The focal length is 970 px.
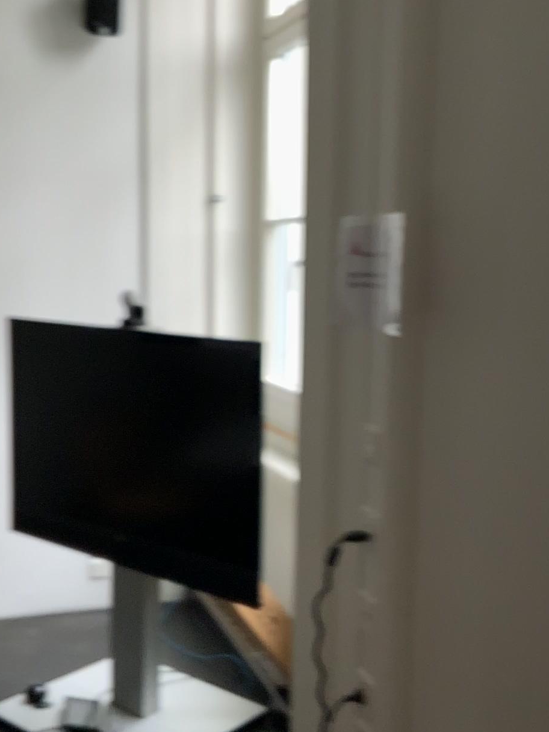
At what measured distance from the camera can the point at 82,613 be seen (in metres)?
4.39

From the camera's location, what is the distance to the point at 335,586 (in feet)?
8.08

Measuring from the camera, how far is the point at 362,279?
86.7 inches

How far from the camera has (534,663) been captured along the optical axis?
5.21 ft

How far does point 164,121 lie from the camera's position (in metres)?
4.37

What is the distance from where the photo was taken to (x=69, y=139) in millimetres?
4282

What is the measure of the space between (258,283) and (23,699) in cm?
209

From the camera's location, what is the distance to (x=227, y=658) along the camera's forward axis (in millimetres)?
3912

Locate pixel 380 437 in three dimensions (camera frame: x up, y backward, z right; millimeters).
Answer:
(-152, -2074, 227)

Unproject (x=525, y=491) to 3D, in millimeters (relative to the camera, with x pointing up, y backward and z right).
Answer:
(-210, -1620, 418)

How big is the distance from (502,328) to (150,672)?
245cm

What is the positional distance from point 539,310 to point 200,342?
5.71 feet

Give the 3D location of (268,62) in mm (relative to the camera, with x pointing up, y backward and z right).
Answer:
(1405, -4511, -31)

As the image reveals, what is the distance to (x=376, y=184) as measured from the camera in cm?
222

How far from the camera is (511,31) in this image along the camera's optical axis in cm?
166
